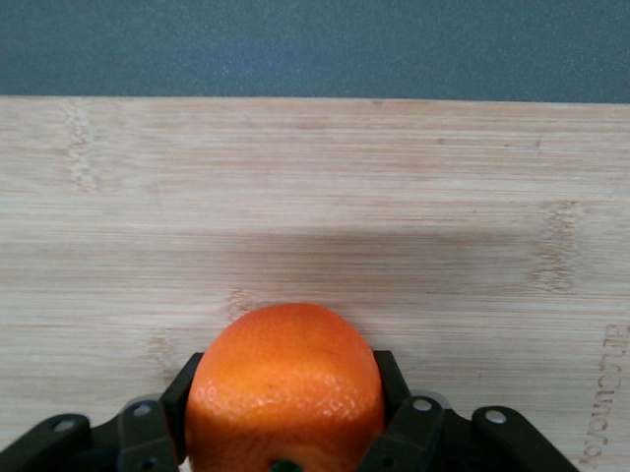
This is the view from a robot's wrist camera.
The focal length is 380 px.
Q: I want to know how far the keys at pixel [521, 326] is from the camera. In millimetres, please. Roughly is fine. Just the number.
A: Not in the image
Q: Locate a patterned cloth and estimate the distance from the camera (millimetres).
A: No patterned cloth in view
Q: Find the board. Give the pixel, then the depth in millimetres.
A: [315, 197], 144 millimeters
